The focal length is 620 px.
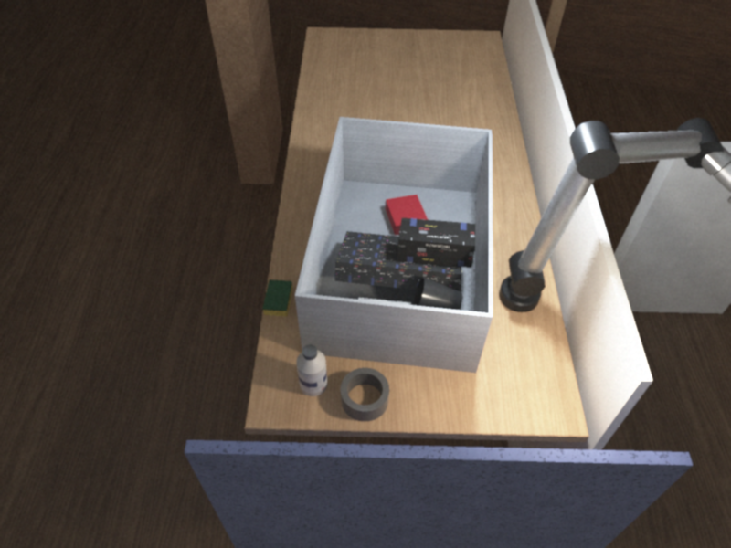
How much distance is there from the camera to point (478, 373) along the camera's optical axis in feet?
4.590

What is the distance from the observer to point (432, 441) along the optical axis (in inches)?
83.58

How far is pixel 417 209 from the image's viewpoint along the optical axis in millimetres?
1670

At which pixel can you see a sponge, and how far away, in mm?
(278,298), 1492 mm

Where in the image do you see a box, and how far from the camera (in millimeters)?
(403, 209), 1669 millimeters

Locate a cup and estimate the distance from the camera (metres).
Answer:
(437, 295), 1.372 metres

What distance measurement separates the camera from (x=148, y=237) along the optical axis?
2712 mm

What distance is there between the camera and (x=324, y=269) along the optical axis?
1.583 meters

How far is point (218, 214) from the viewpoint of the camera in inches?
110.42

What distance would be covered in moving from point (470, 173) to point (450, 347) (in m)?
0.594

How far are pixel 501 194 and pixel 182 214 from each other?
1600 mm

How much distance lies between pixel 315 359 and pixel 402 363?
231 millimetres

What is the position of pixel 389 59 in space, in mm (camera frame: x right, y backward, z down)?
(86, -2204, -765)

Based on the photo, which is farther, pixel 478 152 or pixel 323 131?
pixel 323 131

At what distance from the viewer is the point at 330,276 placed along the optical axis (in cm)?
157.0

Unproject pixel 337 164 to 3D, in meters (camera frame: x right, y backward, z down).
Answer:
(-0.074, -1.634, -0.289)

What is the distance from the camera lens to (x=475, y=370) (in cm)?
139.1

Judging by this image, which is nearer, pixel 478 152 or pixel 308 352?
pixel 308 352

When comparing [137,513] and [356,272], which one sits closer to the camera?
[356,272]

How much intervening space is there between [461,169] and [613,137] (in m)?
0.576
